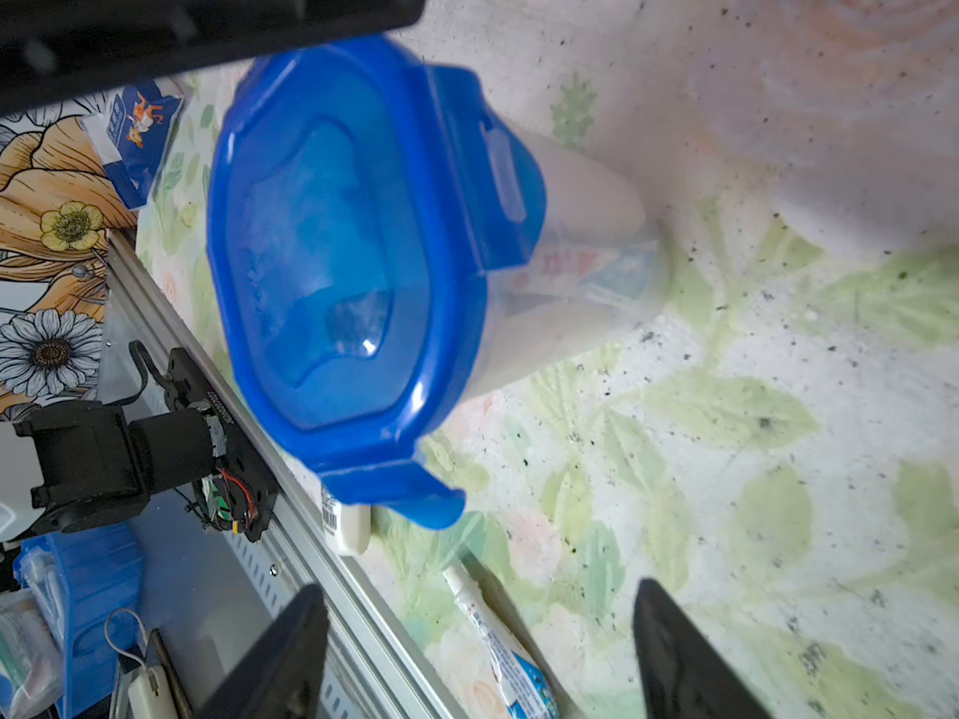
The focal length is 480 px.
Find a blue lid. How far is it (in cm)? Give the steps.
Position in the image: (378, 194)
Edge pixels: (302, 461), (415, 58)
Apparent span = √((415 - 302)² + (461 - 58)²) = 419 px
Real span ≈ 7.9 cm
Depth = focal length · real span / apparent span = 480 · 7.9 / 419 = 9.1 cm
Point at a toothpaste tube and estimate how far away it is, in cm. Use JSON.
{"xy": [525, 690], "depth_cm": 24.8}
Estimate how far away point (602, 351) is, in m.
0.217
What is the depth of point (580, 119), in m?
0.212
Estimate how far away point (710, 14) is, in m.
0.179
